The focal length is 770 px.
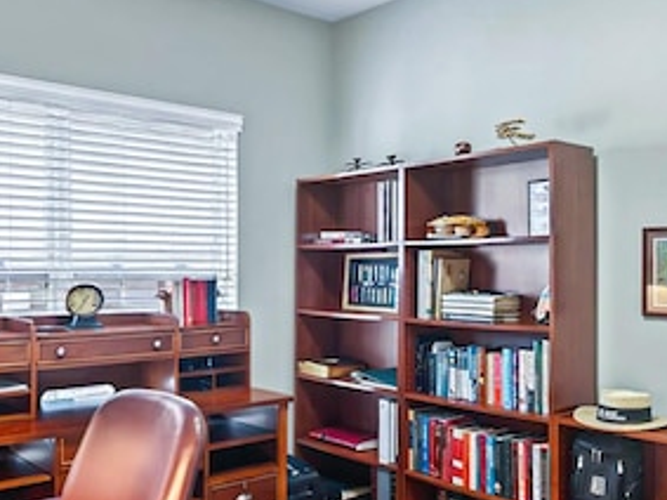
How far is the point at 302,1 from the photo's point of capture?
13.7 feet

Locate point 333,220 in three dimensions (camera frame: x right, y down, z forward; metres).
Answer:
(-0.01, -0.17, 4.34)

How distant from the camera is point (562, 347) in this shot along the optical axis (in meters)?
3.10

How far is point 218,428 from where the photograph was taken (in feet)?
10.9

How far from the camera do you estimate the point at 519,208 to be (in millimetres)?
3506

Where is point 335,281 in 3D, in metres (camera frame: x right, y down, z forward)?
(0.00, 0.18, 4.33)

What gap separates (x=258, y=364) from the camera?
410cm

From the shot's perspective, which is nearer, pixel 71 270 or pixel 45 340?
pixel 45 340

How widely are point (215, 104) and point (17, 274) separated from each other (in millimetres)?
1345

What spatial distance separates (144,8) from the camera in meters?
3.65

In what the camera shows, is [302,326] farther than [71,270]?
Yes

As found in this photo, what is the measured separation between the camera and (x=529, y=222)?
343cm

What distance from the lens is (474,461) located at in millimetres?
3334

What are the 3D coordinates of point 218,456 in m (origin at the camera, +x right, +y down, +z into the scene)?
(-0.52, 0.91, 3.35)

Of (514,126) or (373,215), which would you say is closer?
(514,126)

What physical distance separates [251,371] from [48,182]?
1.34m

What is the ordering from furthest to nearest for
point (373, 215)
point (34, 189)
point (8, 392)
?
1. point (373, 215)
2. point (34, 189)
3. point (8, 392)

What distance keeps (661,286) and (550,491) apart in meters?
0.91

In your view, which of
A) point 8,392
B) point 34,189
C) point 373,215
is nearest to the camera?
point 8,392

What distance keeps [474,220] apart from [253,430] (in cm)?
135

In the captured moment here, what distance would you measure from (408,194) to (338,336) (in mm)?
1084

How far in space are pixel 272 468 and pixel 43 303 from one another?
1.25 meters

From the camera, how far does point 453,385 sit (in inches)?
137
